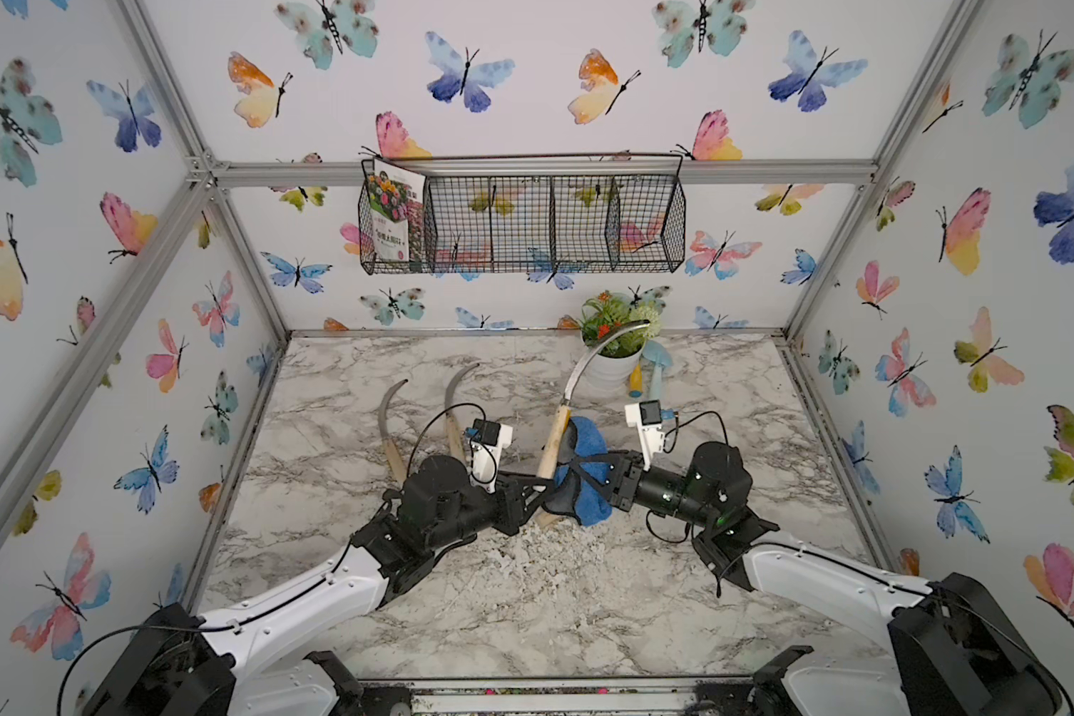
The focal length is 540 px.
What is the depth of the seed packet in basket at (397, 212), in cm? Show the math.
Actual size ≈ 15.5 cm
Opposite edges: (397, 165), (397, 260)
Size in pixels = 260 - 165 = 95 px
Distance from the camera = focal length · actual size / size in pixels = 540 · 15.5 / 95 = 88.1 cm
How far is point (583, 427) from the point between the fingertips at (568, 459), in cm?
5.0
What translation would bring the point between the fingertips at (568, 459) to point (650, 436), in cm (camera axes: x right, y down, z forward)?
10.5, -3.7, -4.1
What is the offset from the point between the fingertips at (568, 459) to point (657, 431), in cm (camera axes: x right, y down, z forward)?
11.4, -4.3, -4.2
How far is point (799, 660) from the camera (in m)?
0.66
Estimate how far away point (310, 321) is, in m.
1.25
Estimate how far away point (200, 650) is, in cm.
44.3
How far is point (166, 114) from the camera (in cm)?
85.1
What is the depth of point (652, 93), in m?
0.87
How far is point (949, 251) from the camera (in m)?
0.82
